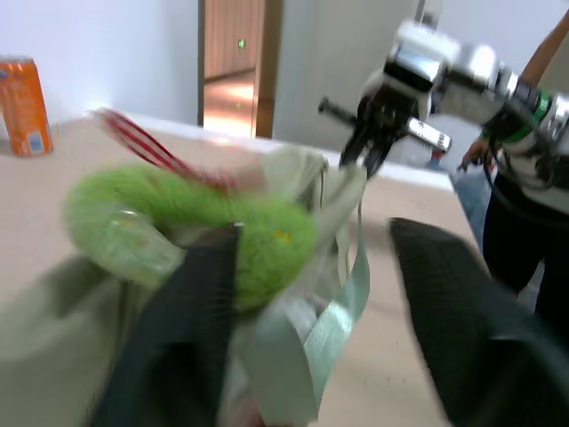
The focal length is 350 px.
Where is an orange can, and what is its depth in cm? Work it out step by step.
Position in the image: (22, 106)
Edge pixels: (12, 57), (32, 155)
Span in pixels = sqrt((32 - 12)^2 + (155 - 57)^2) = 100 px
Physical span: about 14.7 cm
Distance from the camera = focal length * physical span / span in pixels = 350 * 14.7 / 100 = 51.5 cm
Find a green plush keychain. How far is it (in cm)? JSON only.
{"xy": [283, 229], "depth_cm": 10.8}
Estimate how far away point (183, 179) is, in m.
0.110
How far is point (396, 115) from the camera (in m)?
0.310
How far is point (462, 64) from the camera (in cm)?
33.6
